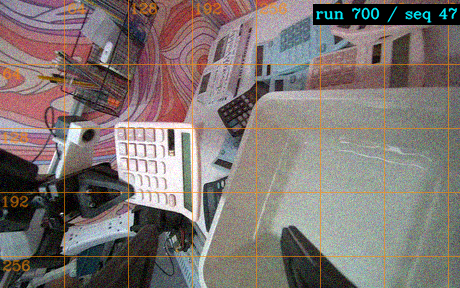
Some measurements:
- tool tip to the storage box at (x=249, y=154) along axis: 16.1 centimeters
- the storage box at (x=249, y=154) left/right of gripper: Right
